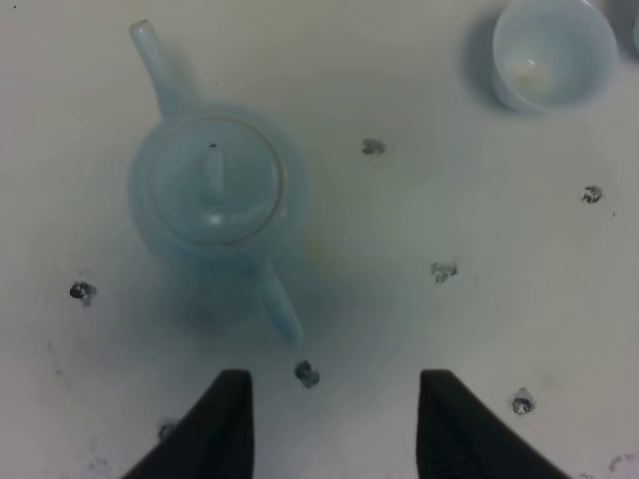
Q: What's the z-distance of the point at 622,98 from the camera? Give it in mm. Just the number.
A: 316
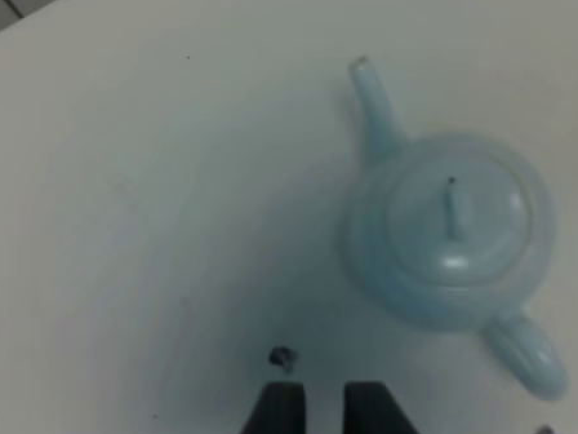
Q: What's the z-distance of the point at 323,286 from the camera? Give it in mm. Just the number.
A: 327
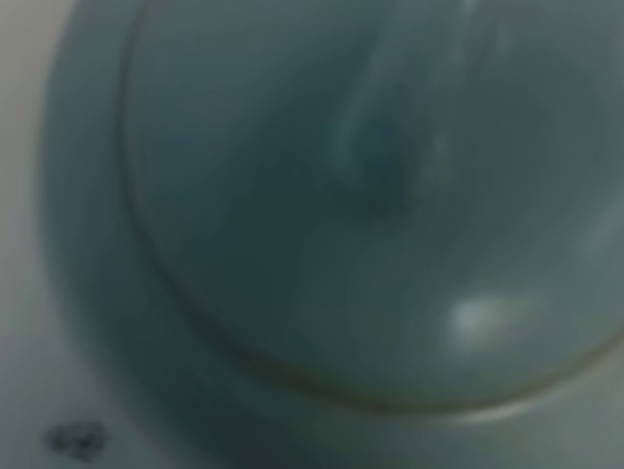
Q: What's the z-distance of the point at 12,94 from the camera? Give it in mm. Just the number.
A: 288
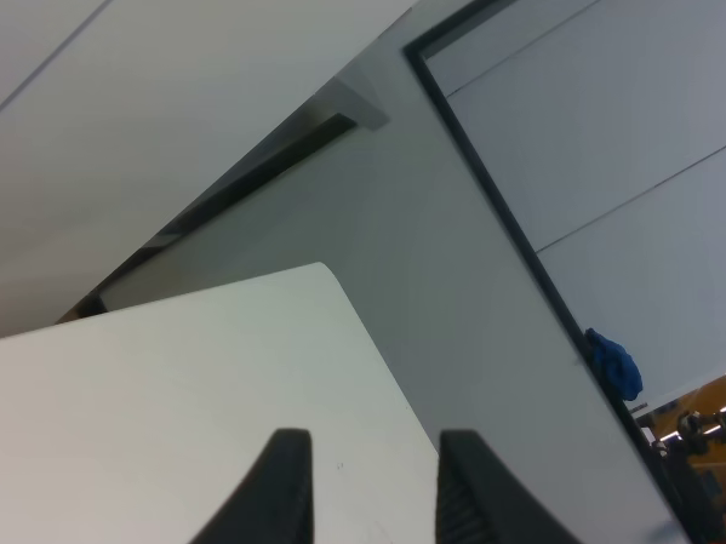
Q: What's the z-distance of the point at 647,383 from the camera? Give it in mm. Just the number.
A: 1400
